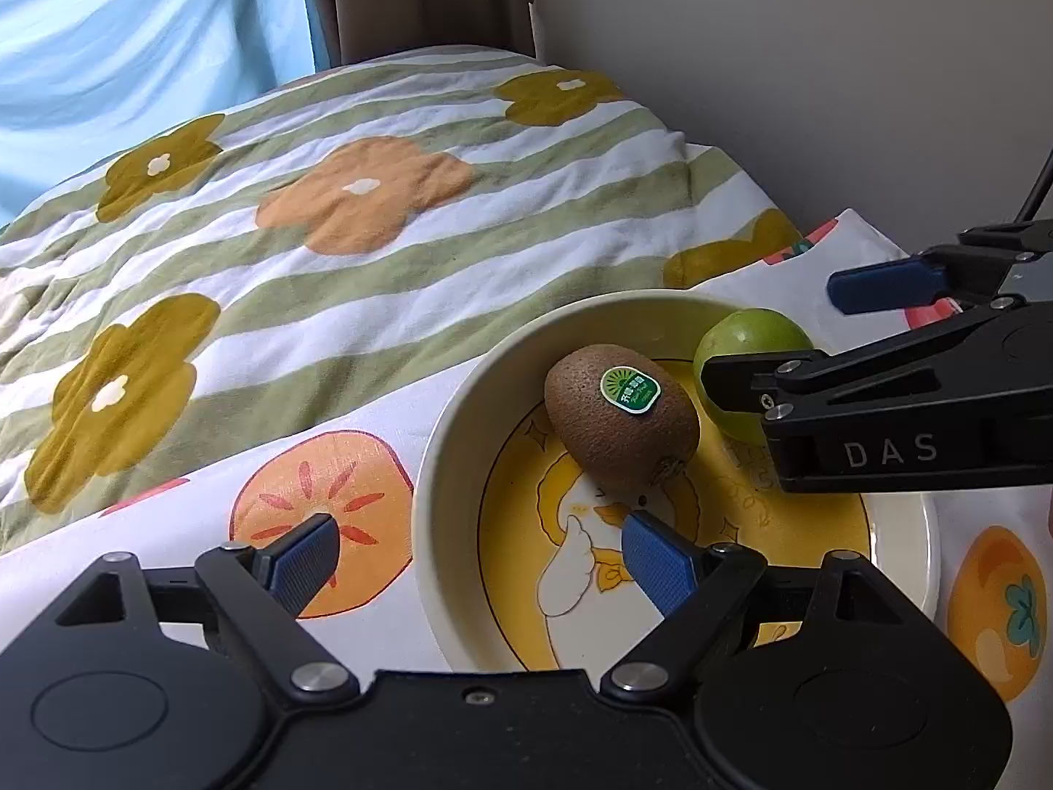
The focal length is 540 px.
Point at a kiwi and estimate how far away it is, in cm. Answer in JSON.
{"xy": [624, 450], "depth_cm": 18.1}
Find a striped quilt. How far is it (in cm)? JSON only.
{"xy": [298, 253], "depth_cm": 59.9}
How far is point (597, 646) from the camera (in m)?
0.169
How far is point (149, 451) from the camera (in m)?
0.435
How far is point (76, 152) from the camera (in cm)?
97.7
